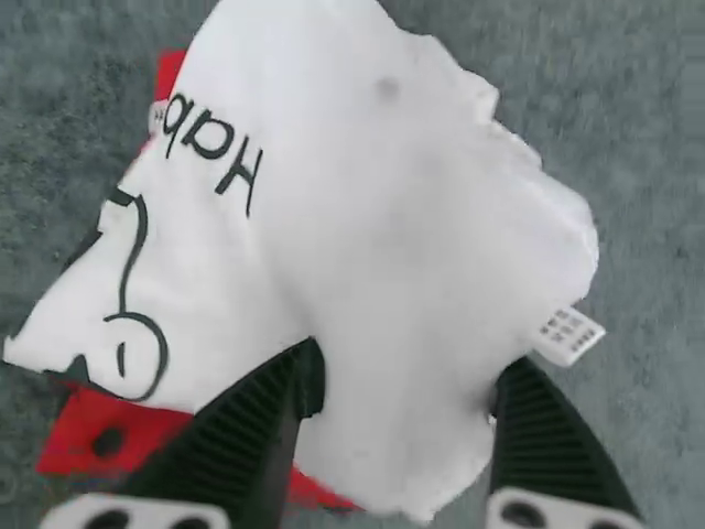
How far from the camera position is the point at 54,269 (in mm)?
204

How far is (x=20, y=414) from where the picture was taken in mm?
198

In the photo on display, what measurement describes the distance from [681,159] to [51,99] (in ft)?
1.14

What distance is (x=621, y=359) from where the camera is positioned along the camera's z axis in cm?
29.2

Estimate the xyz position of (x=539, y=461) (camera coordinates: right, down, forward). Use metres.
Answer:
(0.031, 0.034, 0.087)

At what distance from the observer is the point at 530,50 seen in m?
0.28

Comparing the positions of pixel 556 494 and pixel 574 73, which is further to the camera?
pixel 574 73

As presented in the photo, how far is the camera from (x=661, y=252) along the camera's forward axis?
12.02 inches

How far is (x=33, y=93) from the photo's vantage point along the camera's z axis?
0.20 m

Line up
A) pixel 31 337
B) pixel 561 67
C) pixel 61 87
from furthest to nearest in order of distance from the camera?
pixel 561 67 > pixel 61 87 > pixel 31 337

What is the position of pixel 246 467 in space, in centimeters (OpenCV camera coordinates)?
(-2.1, 3.6, 8.8)

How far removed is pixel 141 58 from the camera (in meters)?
0.22

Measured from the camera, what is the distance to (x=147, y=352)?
0.16 m

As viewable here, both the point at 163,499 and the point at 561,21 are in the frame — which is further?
the point at 561,21

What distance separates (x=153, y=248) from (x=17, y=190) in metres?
0.09

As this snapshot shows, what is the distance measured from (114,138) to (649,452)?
1.094 ft

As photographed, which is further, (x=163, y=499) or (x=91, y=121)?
(x=91, y=121)

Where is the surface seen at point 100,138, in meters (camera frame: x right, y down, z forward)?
(-0.112, -0.054, 0.212)

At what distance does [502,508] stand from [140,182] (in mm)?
151

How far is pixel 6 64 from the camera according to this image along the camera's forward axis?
202 millimetres

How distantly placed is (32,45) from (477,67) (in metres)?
0.21

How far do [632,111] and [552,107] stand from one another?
2.32 inches

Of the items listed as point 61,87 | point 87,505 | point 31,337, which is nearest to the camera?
point 87,505
